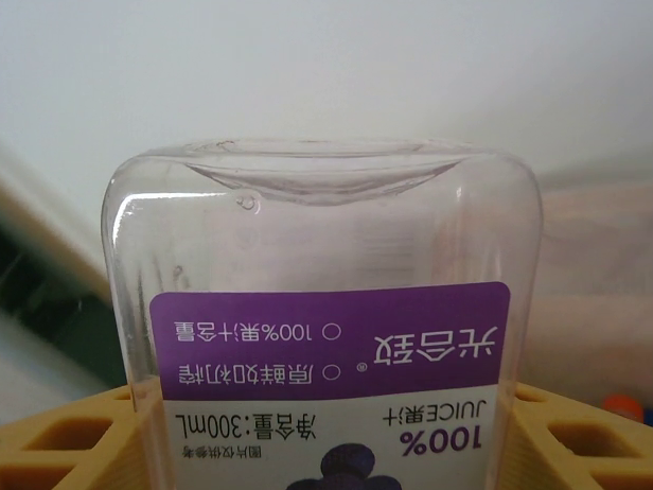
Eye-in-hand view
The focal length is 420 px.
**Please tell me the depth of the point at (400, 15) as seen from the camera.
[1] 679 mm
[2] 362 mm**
[2] 362 mm

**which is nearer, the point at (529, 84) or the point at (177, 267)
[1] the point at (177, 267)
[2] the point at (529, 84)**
[1] the point at (177, 267)

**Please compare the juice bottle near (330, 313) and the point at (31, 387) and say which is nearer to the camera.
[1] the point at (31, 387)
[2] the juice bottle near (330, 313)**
[2] the juice bottle near (330, 313)

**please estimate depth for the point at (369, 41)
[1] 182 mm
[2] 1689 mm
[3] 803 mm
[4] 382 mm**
[4] 382 mm

